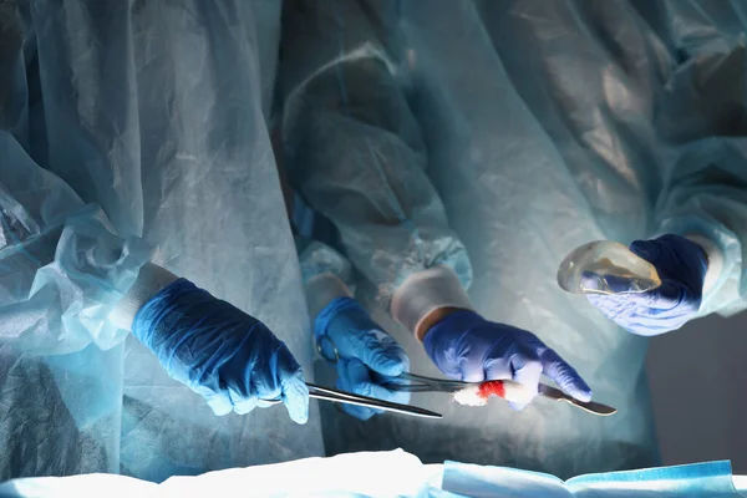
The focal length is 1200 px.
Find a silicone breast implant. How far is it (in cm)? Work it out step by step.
Position in the image: (606, 270)
Edges: (559, 268), (657, 274)
Span in the image = √((657 - 559)² + (274 - 268)²) = 98 px
Real span ≈ 10.1 cm
Distance = focal length × real span / span in the image = 1200 × 10.1 / 98 = 123.7 cm
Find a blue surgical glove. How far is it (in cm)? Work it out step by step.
Position in the image: (220, 352)
Edges: (145, 304), (308, 407)
Span in the image = √((308 - 145)² + (407 - 304)²) = 193 px
Real span ≈ 17.8 cm
Distance = focal length × real span / span in the image = 1200 × 17.8 / 193 = 110.7 cm
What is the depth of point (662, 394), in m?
1.68
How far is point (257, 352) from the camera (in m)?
1.11
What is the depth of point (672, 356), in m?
1.68
